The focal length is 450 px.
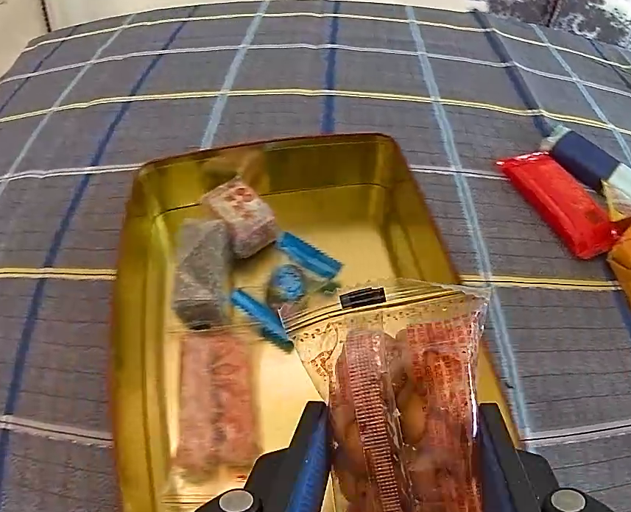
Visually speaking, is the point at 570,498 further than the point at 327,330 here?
No

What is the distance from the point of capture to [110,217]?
0.321 metres

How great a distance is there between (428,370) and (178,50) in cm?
51.4

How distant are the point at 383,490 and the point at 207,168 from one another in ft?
0.800

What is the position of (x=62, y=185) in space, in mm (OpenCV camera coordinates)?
(-223, -65, 348)

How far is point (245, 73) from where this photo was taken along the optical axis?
44.7 centimetres

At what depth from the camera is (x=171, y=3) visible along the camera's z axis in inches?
28.60

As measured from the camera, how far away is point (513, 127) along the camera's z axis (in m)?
0.396

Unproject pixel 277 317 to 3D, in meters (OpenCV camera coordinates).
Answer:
(-0.021, 0.034, 0.249)

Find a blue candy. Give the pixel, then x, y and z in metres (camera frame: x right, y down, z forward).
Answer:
(288,285), at (-0.015, 0.016, 0.251)

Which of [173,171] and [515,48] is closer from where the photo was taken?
[173,171]

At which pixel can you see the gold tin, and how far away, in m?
(406,182), 0.278 m

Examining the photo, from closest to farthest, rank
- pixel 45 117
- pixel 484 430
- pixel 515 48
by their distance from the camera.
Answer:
pixel 484 430 → pixel 45 117 → pixel 515 48

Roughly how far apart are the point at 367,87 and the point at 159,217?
0.797 feet

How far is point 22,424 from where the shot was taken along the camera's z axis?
0.221 meters

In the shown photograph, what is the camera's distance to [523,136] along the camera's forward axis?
0.388m

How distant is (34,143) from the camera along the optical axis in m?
0.392

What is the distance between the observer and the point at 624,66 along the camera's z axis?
0.540 m

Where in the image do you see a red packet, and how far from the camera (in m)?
(561, 204), 0.312 m

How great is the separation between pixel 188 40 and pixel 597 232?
1.652 feet
